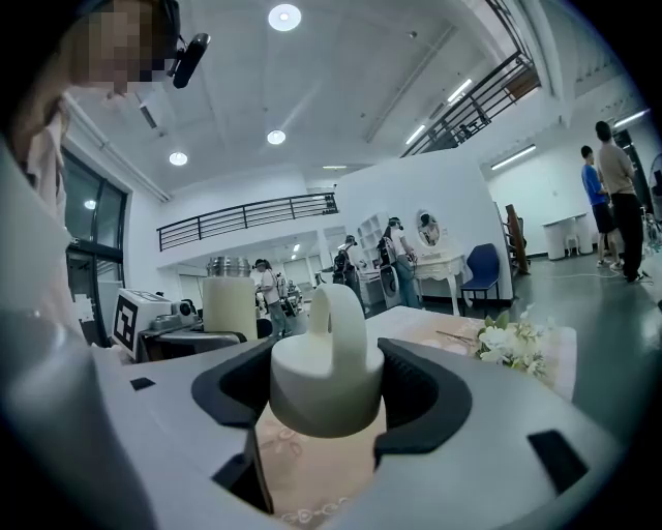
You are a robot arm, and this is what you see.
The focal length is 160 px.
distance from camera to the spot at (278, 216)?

466 cm

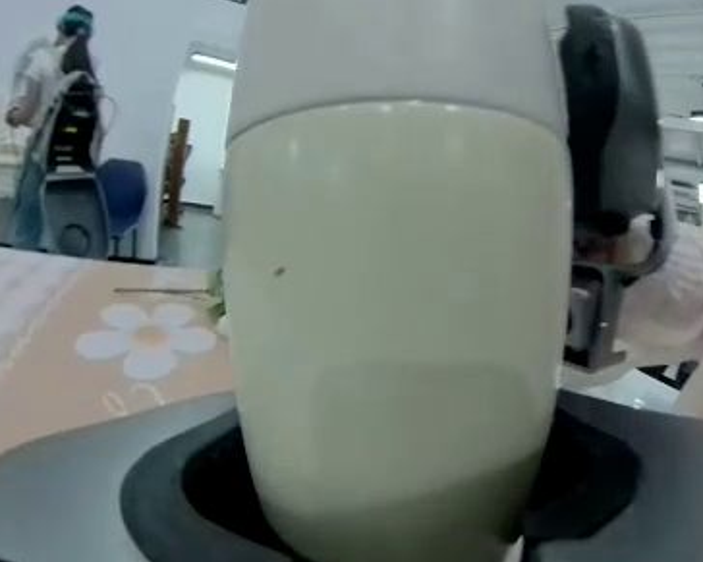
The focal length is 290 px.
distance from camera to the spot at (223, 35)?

269 cm

